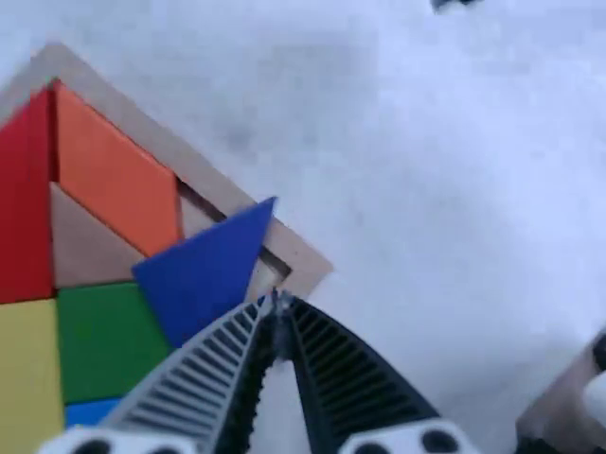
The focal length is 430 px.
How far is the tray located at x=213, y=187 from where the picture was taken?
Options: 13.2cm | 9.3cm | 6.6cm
13.2cm
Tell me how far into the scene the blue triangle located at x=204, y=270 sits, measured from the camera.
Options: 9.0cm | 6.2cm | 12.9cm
12.9cm
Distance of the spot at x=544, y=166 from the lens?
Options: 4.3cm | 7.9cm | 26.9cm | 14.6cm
14.6cm
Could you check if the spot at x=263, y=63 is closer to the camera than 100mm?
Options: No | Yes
No
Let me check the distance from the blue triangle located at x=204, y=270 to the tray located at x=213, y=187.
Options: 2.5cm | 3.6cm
2.5cm
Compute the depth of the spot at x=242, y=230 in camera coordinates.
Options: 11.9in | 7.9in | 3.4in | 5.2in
5.2in
